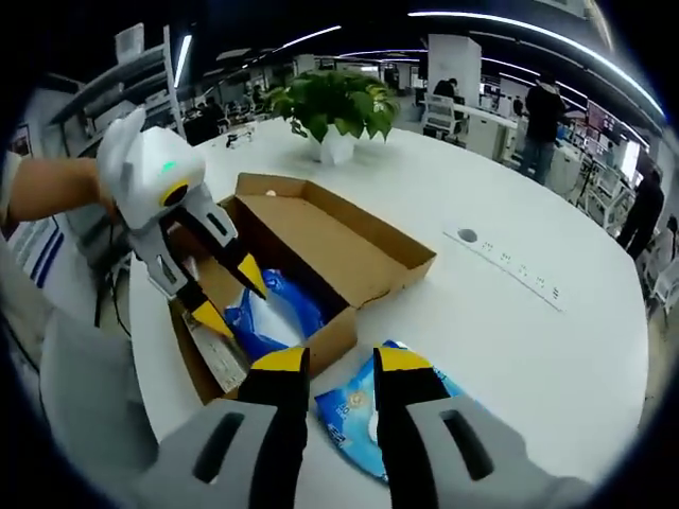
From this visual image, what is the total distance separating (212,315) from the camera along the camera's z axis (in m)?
0.169

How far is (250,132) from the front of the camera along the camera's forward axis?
0.984 metres

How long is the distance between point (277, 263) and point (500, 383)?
32.6cm

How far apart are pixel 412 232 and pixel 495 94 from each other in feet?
18.391

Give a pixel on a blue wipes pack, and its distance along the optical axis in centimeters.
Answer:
(355, 407), 16.3 centimeters

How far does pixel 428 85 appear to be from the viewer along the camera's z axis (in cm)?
394.2

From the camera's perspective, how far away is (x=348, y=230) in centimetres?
36.8

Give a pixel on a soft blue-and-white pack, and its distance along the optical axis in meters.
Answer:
(275,310), 0.224 meters

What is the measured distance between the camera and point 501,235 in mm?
369

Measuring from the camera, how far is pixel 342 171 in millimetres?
594

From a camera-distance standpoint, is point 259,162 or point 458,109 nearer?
point 259,162

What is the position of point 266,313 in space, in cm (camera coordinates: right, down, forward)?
(-7.7, 6.5, 21.9)

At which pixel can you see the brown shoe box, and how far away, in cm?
(351, 248), 30.5 cm

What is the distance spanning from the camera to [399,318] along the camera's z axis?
0.265 m

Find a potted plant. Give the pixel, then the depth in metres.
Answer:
[341, 105], 0.484 metres

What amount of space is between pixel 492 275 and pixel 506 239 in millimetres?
125

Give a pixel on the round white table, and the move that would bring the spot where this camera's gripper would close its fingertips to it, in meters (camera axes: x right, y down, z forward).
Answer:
[510,318], offset (0.232, 0.042, 0.112)

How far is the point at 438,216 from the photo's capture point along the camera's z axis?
0.419 m

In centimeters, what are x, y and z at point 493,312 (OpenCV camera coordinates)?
(21.7, 8.7, 25.3)

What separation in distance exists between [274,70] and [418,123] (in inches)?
173.14

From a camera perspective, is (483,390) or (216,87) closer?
(483,390)

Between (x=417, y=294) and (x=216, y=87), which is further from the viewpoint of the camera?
(x=216, y=87)
